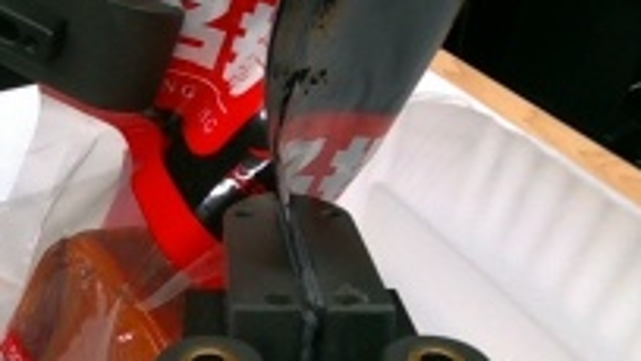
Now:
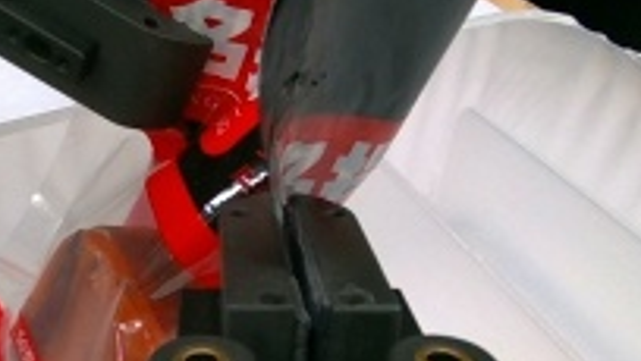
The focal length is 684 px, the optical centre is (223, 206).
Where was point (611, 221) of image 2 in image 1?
[500, 289]
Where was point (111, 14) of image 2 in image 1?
moved
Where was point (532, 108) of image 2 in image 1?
[438, 179]
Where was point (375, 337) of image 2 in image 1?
on the gripper
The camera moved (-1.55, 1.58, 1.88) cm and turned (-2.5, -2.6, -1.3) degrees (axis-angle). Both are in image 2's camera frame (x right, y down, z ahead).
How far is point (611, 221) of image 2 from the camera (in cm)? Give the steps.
In image 1: (500, 289)
Lens distortion: small
With the camera's turn undone = (500, 289) rotated by (2.5, 2.6, 1.3) degrees = (534, 267)
Disparity in x = 534 - 611 = -77 px
Pixels from centre = 534 - 223 = 311 px
Depth = (focal length × move right - pixels from centre × move ahead) / disparity = (684 × (-1.55) - 311 × 1.88) / (-77) = (-1060.2 - 584.68) / (-77) = -1644.88 / (-77) = 21.4 cm
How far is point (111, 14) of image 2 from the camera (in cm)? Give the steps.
In image 1: it moved, so can't triangulate
Estimated depth ≈ 11.4 cm
